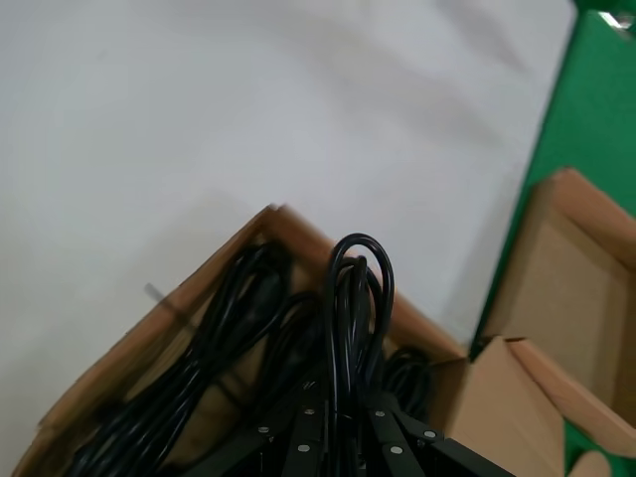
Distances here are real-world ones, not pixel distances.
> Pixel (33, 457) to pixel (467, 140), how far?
The distance is about 47.6 cm.
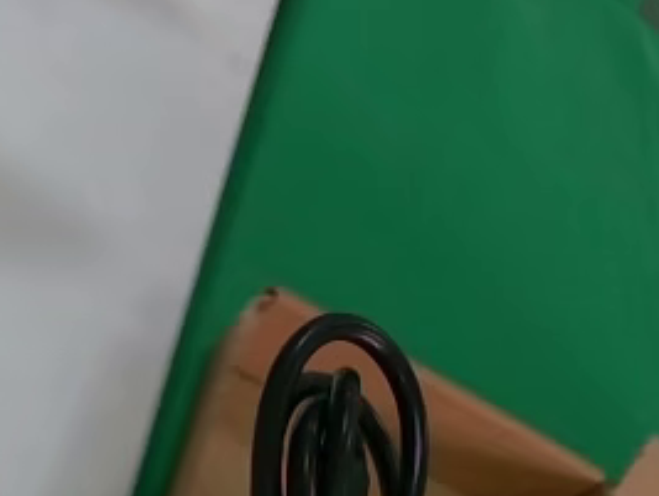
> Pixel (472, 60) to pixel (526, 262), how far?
The distance is about 16.7 cm.
